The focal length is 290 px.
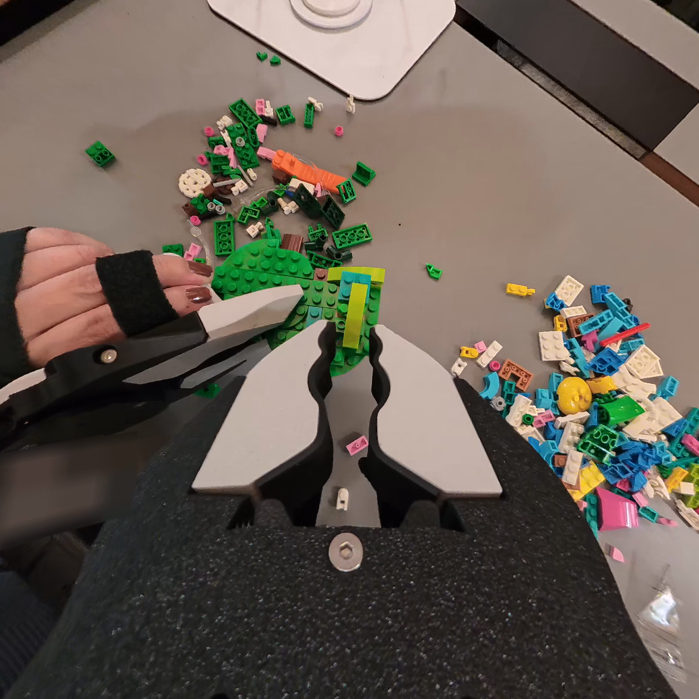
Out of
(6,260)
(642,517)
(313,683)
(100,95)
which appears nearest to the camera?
(313,683)

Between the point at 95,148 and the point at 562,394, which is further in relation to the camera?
the point at 95,148

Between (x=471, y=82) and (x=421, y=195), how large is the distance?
14.0 cm

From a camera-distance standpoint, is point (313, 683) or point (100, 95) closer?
point (313, 683)

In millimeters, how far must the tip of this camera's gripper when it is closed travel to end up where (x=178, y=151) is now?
269

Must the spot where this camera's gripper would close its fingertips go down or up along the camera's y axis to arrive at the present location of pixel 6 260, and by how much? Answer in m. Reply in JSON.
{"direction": "up", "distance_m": 0.030}

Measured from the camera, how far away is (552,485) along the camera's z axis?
64 mm

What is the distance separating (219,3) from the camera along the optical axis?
11.81 inches

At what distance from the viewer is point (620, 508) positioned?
211 mm

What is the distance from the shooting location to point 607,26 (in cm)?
31.0

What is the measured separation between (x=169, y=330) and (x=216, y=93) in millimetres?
291

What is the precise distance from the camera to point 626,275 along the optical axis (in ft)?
0.844

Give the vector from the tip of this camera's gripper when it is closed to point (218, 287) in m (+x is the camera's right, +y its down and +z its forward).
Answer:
(-0.074, -0.025, 0.021)

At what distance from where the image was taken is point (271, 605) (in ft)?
0.142

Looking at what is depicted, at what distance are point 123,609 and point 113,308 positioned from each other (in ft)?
0.395

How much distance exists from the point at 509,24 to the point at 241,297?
0.418 metres

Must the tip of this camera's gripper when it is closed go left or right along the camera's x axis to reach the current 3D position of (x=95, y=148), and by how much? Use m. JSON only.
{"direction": "left", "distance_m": 0.226}

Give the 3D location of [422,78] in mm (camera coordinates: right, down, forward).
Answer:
(73, -271, 293)

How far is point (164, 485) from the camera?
63 millimetres

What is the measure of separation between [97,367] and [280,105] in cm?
30.0

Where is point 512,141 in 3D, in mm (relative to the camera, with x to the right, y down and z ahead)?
(157, -200, 281)

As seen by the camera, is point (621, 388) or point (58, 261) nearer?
point (58, 261)

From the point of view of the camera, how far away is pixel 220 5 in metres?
0.300

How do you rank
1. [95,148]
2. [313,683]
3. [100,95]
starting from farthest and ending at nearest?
[100,95] → [95,148] → [313,683]

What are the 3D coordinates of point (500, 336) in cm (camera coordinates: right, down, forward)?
(12.6, -1.1, 24.5)

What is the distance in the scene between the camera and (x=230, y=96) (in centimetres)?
28.5

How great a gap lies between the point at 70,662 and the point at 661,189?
44.8cm
